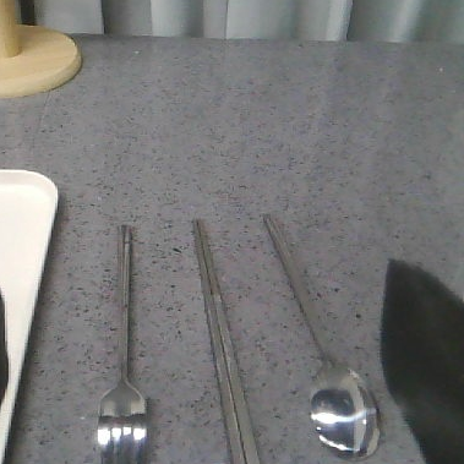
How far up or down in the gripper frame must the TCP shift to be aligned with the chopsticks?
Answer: 0.156 m down.
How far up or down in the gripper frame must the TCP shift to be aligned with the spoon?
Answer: 0.162 m down.
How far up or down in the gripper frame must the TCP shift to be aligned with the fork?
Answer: 0.157 m down.
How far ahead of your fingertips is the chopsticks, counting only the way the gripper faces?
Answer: Approx. 0.192 m.
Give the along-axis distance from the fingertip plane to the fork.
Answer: Approx. 0.176 m.
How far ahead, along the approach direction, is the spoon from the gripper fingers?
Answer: Approx. 0.182 m.
